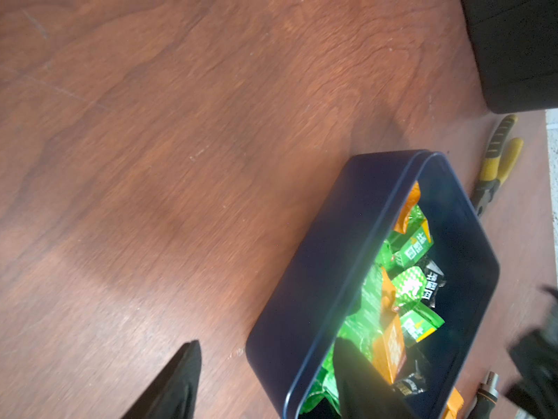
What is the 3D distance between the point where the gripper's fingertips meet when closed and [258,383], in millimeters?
115

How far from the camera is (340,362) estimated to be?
3.36 inches

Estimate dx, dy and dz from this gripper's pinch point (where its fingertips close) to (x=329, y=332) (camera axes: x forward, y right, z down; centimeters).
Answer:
(3.3, 3.1, 1.1)

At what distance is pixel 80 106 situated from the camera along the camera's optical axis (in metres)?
0.104

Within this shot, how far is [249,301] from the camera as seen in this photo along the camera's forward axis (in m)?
0.164

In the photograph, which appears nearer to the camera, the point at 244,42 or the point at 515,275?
the point at 244,42

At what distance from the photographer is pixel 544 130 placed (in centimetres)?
41.0

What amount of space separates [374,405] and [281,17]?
0.184 meters

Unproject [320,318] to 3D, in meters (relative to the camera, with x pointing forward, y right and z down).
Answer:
(0.134, 0.023, 0.058)

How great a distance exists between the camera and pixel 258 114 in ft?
0.488

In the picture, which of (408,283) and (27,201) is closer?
(27,201)

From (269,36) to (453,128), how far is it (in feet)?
0.760

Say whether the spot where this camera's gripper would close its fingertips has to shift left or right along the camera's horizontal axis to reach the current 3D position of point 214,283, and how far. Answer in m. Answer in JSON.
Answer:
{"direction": "left", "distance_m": 0.038}

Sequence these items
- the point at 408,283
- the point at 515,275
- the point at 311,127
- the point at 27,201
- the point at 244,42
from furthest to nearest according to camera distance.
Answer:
the point at 515,275 > the point at 408,283 > the point at 311,127 > the point at 244,42 > the point at 27,201

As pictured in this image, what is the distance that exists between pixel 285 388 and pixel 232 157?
4.97 inches

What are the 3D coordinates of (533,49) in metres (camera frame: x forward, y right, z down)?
(0.230, 0.236, -0.139)

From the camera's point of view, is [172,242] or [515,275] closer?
[172,242]

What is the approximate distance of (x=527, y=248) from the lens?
45.5 cm

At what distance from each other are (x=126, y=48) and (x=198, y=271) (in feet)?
0.378

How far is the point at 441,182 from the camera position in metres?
0.181

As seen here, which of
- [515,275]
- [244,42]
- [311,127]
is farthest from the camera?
[515,275]

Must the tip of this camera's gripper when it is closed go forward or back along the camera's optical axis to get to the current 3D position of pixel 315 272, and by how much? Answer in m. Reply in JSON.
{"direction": "forward", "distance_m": 0.060}

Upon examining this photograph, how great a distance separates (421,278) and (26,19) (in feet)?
0.954

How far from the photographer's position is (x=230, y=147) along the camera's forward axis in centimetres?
14.2

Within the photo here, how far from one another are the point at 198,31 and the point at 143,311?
0.484 feet

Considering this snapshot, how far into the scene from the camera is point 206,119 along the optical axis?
0.437 ft

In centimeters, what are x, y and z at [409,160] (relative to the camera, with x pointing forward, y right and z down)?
(14.9, 8.1, -2.8)
